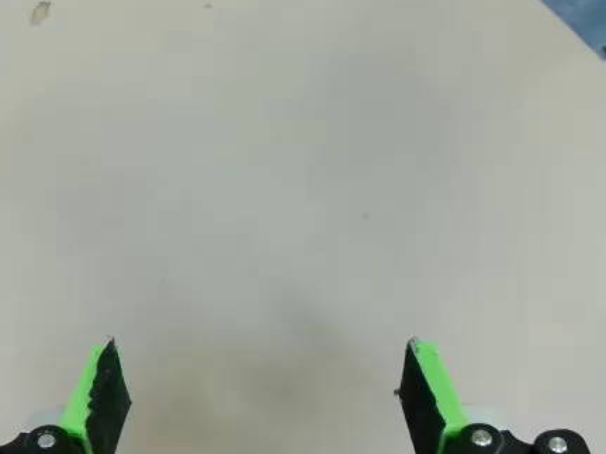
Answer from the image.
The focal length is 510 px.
> Please determine whether the spot at pixel (466, 367) is closer to the camera than the spot at pixel (72, 194). Return a boolean.
False
> Using depth, how far is the spot at pixel (466, 367) from the spot at pixel (193, 422), in inches?
Approximately 5.9 inches.
> Could you check which is nearer to the camera, the spot at pixel (193, 422) or the spot at pixel (430, 245)?
The spot at pixel (193, 422).
> How far from the camera would you say the spot at pixel (241, 252) is, in inches?
Approximately 9.9 inches.
> The spot at pixel (467, 179) is less than 7 inches from camera, true? Return a boolean.
False
> What's the as-the-crow-flies distance from the spot at pixel (72, 194) to the spot at pixel (430, 245), in inches?
Approximately 7.5 inches.
> Depth of the spot at pixel (579, 149) from the viewer, in inches?
Approximately 12.3 inches.
> Estimate the real-world distance between the spot at pixel (241, 252) and the spot at pixel (579, 149). Use inches.
Approximately 9.3 inches.
